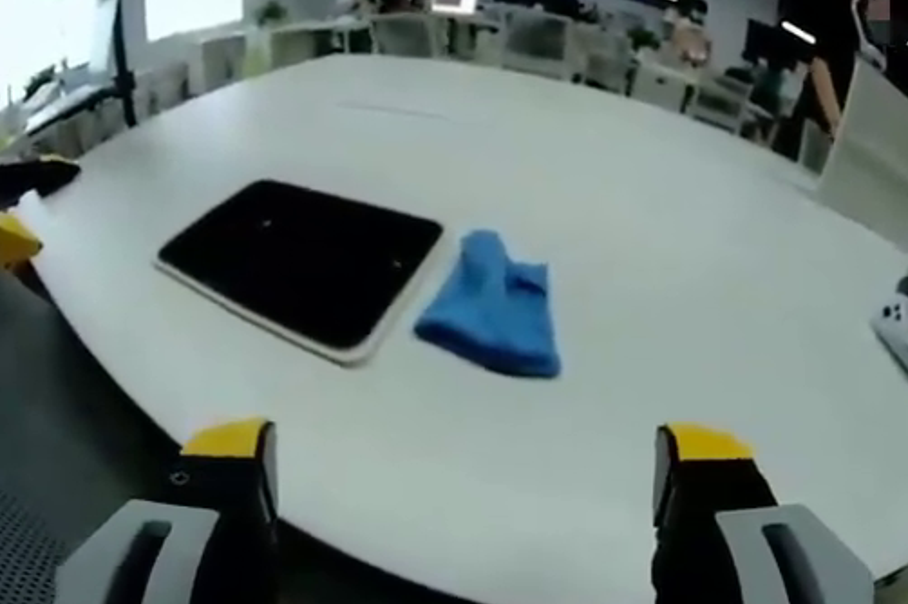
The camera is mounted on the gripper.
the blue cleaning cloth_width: 81 mm
